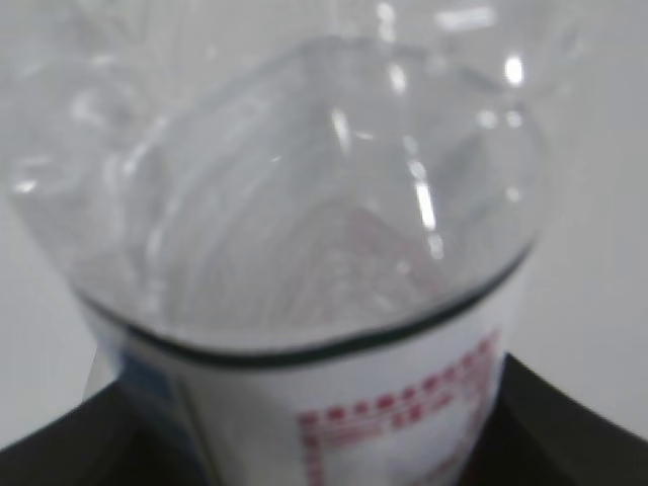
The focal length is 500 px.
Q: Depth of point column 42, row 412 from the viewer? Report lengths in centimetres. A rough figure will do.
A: About 39 cm.
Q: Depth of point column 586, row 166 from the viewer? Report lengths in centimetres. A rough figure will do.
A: About 34 cm.
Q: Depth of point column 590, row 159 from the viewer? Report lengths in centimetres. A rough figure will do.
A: About 34 cm.
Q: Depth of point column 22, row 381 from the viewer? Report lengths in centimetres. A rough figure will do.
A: About 37 cm.
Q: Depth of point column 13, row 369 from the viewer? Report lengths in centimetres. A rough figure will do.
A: About 36 cm.
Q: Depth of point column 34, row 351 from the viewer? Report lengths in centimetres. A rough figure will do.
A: About 38 cm.
